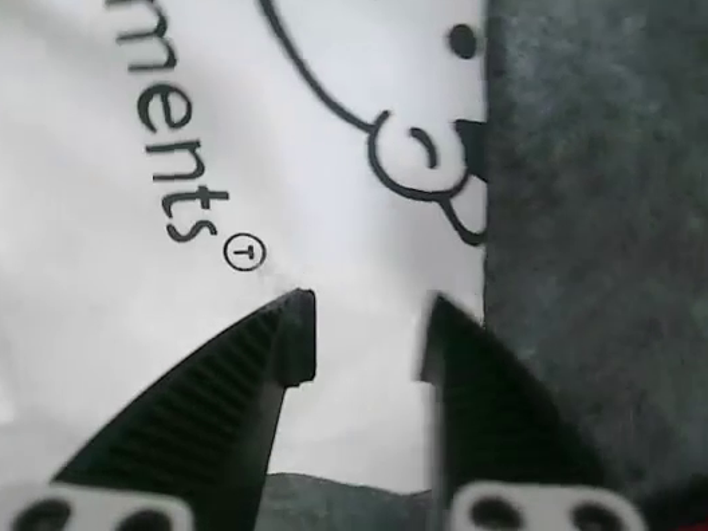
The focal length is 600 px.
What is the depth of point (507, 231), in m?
0.187
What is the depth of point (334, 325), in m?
0.184
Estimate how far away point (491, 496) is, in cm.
7.5
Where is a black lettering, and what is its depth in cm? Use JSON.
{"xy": [162, 91], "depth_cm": 16.3}
